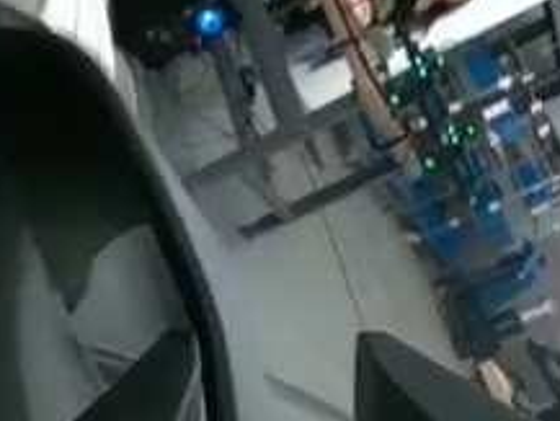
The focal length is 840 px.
[INFO] the surface at column 372, row 370 depth: 0.09 metres
[INFO] the surface at column 527, row 71 range from camera: 5.04 metres
[INFO] the surface at column 174, row 32 depth from viewpoint: 3.62 metres
[INFO] the surface at column 163, row 3 z distance from camera: 3.61 metres
